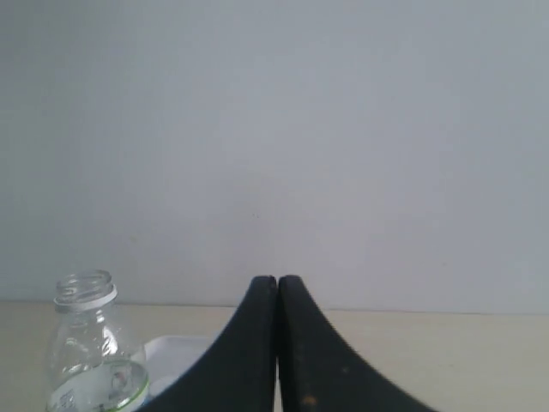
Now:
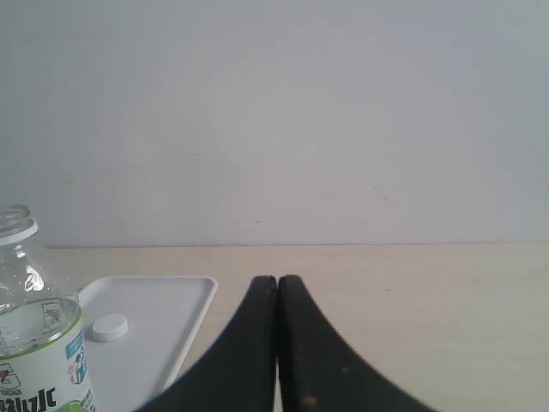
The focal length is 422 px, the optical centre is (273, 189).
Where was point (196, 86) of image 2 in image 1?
[258, 153]
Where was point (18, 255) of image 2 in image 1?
[98, 319]
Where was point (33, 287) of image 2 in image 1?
[109, 351]
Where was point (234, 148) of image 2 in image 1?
[291, 212]
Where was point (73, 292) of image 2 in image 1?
[142, 356]
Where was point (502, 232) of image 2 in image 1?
out of view
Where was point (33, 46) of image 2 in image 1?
[115, 118]
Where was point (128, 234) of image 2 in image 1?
[185, 293]
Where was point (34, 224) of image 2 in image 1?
[114, 289]
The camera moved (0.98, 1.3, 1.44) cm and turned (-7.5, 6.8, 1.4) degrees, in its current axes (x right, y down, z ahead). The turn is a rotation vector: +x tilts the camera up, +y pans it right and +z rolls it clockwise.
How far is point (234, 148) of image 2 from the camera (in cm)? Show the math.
Same point in image 1: (291, 212)
Lens distortion: small
With the camera's turn undone = (291, 212) rotated by (7.5, -6.8, -1.4) degrees = (241, 157)
Shift in y = 157 - 148 = 9 px, too small to triangulate
Depth ≈ 68.8 cm
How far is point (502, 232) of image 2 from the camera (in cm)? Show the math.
Same point in image 1: out of view, so can't triangulate
Depth ≈ 70.2 cm
